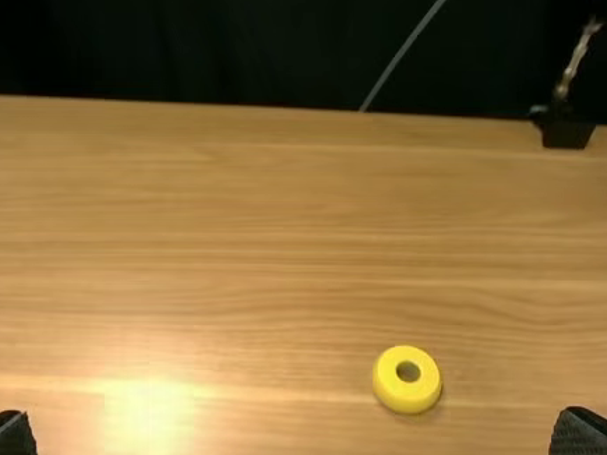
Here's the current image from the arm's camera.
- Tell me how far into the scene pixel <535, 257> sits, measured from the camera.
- 48.3cm.
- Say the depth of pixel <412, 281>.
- 45.7cm.
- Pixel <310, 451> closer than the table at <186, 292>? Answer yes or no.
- Yes.
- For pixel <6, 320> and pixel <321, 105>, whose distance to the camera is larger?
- Pixel <321, 105>.
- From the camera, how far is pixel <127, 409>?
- 36.2cm.
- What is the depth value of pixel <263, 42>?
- 72.3cm.
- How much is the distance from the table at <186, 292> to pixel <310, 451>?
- 16.2cm.
